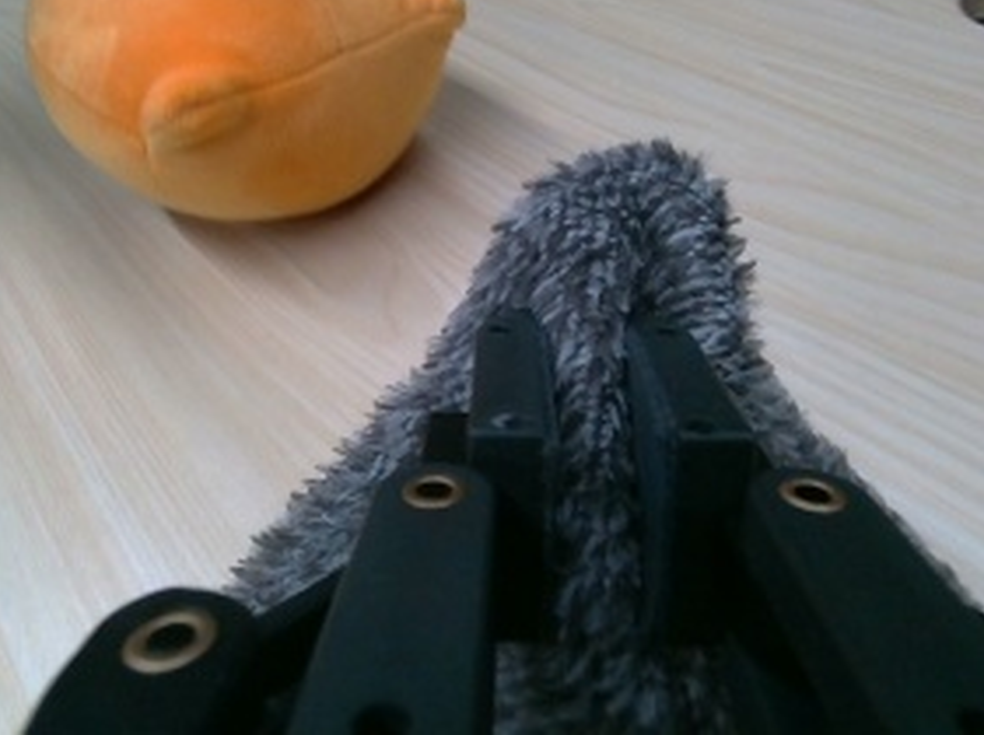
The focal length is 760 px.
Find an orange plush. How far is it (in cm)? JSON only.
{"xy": [239, 22], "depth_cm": 21.0}
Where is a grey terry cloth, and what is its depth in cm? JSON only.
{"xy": [618, 243], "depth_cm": 11.9}
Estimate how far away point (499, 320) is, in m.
0.100
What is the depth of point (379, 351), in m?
0.234
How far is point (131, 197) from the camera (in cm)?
31.0
